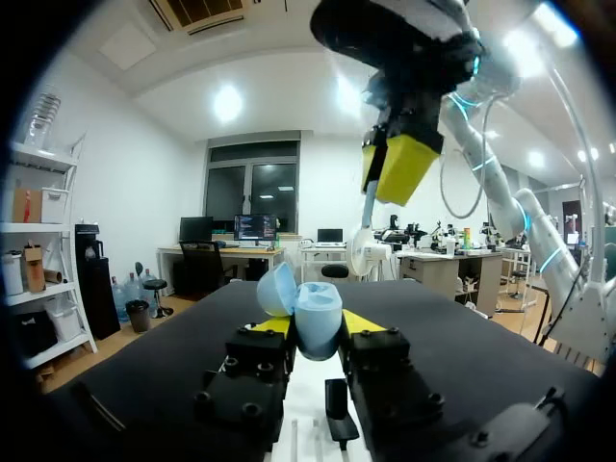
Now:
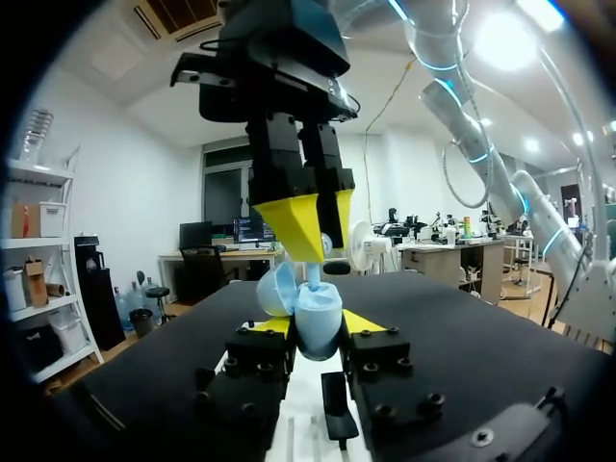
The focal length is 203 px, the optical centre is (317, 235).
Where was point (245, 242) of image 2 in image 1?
[245, 239]
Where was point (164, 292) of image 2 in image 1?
[161, 284]
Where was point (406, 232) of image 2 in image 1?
[406, 239]
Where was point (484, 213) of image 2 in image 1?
[485, 225]
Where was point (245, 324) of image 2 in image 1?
[247, 326]
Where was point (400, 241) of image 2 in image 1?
[400, 248]
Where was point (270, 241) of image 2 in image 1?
[270, 240]
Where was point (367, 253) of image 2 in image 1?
[366, 259]
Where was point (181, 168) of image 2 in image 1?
[185, 162]
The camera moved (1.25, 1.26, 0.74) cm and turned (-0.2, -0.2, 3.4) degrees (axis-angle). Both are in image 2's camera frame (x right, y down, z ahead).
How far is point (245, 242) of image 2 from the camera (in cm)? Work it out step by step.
Same point in image 1: (245, 239)
Lens distortion: small
Without the rotation = (245, 239) rotated by (0.2, 0.2, -3.4) degrees = (246, 243)
Shift in x = 246 - 245 = 1 px, too small to triangulate
Estimated depth ~ 243.1 cm
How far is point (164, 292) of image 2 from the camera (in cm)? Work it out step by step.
Same point in image 1: (161, 284)
Lens distortion: too large to triangulate
Estimated depth ~ 157.8 cm
